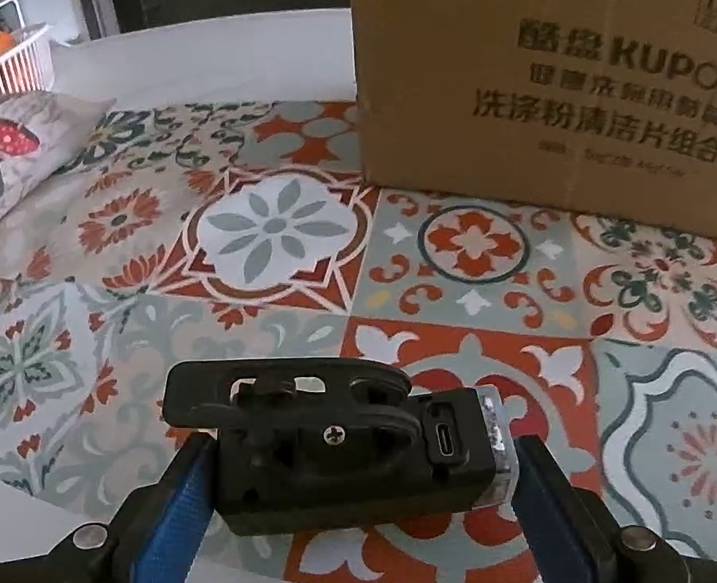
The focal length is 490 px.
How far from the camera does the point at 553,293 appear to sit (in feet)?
0.62

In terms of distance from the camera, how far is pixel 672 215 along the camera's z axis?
8.12 inches

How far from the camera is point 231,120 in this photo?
31.6 cm

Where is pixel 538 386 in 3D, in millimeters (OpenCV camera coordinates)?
(62, 33, 159)

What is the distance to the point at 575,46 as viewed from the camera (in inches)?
6.37

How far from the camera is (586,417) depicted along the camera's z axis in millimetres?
149

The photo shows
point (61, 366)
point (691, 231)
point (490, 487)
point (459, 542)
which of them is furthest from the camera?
point (691, 231)

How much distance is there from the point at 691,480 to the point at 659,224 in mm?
136

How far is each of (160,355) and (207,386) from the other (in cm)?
9.6

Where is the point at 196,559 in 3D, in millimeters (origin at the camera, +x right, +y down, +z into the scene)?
(-48, 78, 123)

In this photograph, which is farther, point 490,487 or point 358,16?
point 358,16

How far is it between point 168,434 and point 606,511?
0.14 meters

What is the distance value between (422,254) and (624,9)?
0.442 ft

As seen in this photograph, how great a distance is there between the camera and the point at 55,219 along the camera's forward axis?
0.823ft

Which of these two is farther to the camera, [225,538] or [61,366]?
[61,366]

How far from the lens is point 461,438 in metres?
0.10

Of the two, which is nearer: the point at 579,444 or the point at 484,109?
the point at 579,444

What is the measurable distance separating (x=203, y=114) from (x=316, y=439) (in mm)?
299

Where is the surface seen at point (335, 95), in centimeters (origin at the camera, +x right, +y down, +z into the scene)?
(-1.7, -14.2, 33.2)

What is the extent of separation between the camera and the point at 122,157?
294 mm

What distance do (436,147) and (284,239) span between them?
0.266ft

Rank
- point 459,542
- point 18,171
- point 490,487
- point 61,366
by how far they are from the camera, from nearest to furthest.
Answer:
point 490,487, point 459,542, point 61,366, point 18,171

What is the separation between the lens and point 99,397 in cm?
16.4
